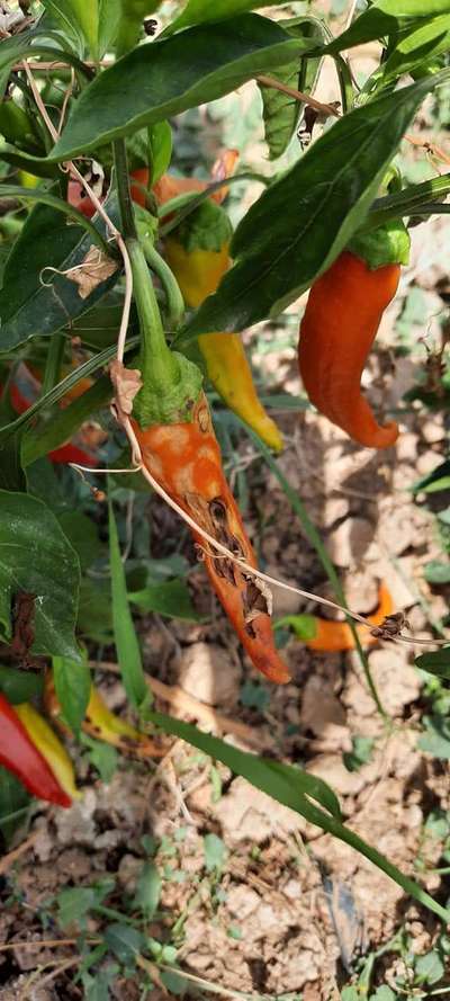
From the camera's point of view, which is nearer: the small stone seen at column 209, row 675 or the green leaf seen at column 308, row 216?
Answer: green leaf
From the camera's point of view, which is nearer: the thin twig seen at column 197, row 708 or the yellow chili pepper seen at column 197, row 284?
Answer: yellow chili pepper
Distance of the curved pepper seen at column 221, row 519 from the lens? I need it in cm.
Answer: 49
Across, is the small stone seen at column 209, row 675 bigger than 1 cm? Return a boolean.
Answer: True
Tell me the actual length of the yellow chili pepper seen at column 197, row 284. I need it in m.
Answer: 0.10
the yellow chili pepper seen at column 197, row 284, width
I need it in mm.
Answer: 22
